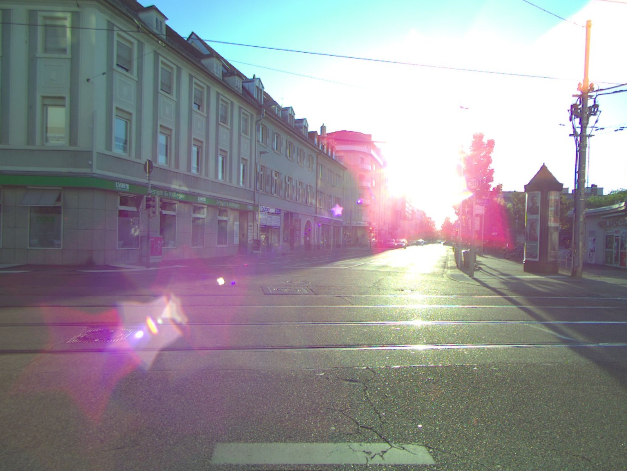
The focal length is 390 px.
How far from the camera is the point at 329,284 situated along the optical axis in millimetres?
10887

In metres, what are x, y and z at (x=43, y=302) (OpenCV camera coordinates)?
(-5.05, 1.20, 6.91)

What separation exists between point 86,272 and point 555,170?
64.6 ft

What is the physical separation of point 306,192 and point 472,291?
108 ft

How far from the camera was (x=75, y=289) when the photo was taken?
337 inches

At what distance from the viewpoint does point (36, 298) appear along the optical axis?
23.9 ft

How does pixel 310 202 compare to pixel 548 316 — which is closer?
pixel 548 316

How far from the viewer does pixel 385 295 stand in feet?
29.9

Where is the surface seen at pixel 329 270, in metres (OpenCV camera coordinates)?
(0.62, 1.35, 15.53)

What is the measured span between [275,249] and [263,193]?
525 cm

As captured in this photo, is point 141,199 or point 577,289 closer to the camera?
point 577,289

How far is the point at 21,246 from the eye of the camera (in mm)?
15927

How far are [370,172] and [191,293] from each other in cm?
7144

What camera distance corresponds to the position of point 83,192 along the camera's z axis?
52.9 feet

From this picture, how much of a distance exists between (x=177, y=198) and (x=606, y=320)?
19882 millimetres

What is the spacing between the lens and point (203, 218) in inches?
953

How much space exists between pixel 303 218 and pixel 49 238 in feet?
91.5

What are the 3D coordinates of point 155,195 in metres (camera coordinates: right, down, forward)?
(-7.08, -1.71, 16.90)

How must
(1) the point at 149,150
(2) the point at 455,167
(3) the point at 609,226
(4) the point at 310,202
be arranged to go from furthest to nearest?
(4) the point at 310,202 > (3) the point at 609,226 > (2) the point at 455,167 > (1) the point at 149,150

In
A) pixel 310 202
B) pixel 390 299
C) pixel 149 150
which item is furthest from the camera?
pixel 310 202

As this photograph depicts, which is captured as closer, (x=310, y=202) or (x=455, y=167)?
(x=455, y=167)

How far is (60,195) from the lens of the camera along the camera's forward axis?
632 inches

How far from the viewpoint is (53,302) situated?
678cm
